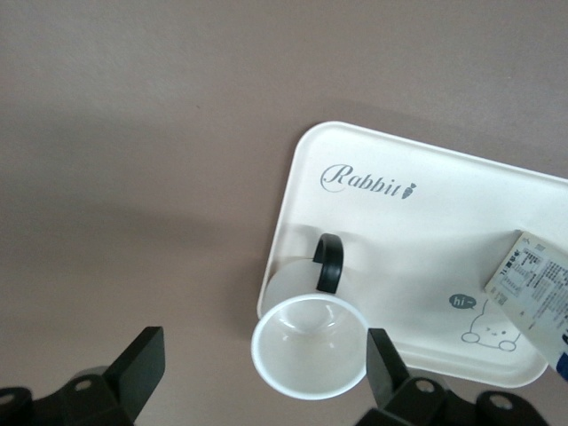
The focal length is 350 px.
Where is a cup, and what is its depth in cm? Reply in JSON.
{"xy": [308, 346], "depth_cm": 33.9}
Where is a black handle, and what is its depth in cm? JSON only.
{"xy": [328, 255], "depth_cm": 26.6}
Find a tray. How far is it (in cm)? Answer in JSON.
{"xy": [427, 217], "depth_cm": 32.7}
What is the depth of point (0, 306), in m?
0.363
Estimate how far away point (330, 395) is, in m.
0.280
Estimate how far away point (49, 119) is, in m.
0.312
